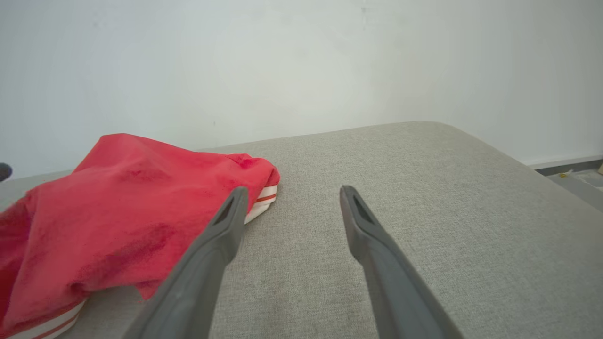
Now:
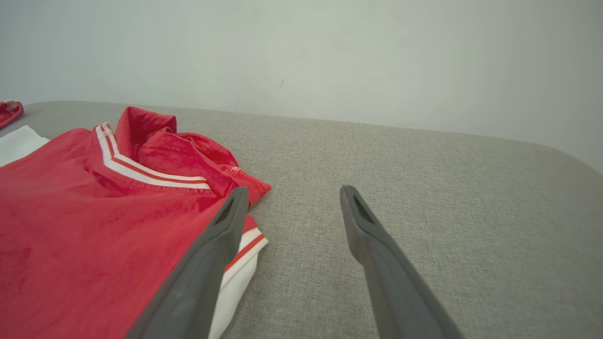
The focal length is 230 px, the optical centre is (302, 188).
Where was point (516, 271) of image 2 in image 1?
[383, 196]
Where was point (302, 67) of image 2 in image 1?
[226, 106]
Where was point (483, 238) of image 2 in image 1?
[362, 183]
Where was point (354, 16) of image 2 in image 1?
[257, 60]
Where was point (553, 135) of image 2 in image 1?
[431, 115]
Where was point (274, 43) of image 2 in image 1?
[198, 91]
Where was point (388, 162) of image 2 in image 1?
[299, 156]
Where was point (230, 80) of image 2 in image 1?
[165, 129]
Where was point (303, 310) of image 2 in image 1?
[243, 255]
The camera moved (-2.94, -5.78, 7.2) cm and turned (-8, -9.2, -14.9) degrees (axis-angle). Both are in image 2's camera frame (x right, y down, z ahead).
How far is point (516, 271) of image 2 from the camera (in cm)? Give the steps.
Same point in image 1: (383, 196)
Lens distortion: too large to triangulate
Depth by eye: about 16.1 cm
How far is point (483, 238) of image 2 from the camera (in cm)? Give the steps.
Same point in image 1: (362, 183)
Lens distortion: small
With the camera's turn undone = (362, 183) rotated by (8, 9.2, 14.9) degrees = (407, 171)
Disparity in x = 407 - 483 = -76 px
Pixels from centre = 407 - 302 = 105 px
Depth = (focal length * move right - pixels from centre * move ahead) / disparity = (230 * (-2.94) - 105 * 7.2) / (-76) = (-676.2 - 756) / (-76) = -1432.2 / (-76) = 18.8 cm
